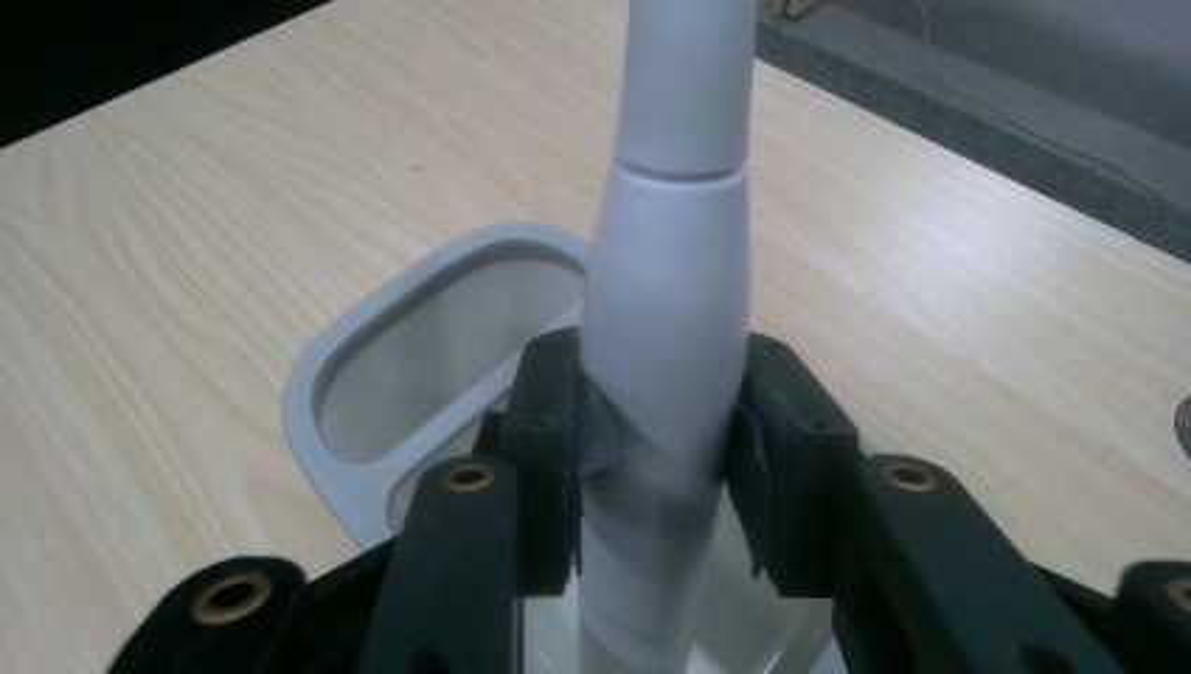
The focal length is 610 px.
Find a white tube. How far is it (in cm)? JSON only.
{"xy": [667, 265], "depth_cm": 7.8}
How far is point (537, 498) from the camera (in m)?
0.073
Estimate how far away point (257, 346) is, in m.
0.260
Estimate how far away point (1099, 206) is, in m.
1.133
